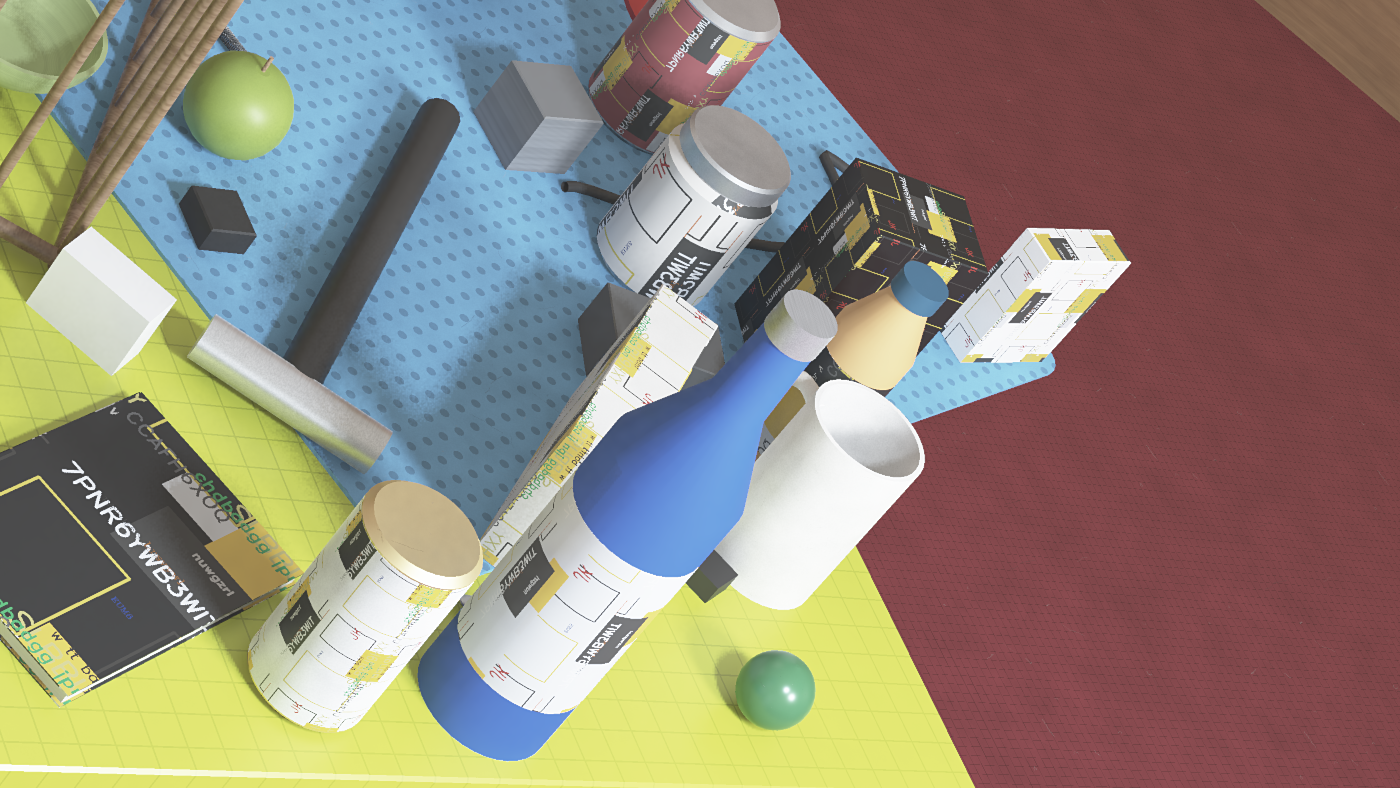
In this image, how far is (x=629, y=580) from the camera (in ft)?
6.430

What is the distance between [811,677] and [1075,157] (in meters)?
2.138

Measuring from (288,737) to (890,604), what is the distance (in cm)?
159.6

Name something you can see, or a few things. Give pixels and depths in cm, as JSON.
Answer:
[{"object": "ball", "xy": [775, 690], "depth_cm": 215.0}, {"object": "can", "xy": [678, 64], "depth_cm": 244.1}]

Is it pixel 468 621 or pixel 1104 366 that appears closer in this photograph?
pixel 468 621

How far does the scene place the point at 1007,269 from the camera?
2500 millimetres

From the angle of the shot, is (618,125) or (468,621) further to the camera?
(618,125)

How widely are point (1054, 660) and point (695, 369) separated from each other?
1.361m

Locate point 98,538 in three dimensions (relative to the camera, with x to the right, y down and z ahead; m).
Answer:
(-0.291, 0.070, 1.972)

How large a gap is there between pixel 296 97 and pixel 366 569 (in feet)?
1.585

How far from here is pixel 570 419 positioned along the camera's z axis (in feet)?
7.046

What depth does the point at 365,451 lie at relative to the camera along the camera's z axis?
6.929 feet

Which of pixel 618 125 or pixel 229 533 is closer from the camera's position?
pixel 229 533

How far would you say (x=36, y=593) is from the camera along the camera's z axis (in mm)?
1922

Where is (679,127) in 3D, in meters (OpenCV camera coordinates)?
(-0.012, -0.154, 2.359)

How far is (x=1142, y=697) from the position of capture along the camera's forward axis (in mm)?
3643

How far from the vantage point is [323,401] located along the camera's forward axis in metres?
2.109

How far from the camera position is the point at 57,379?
2.048m
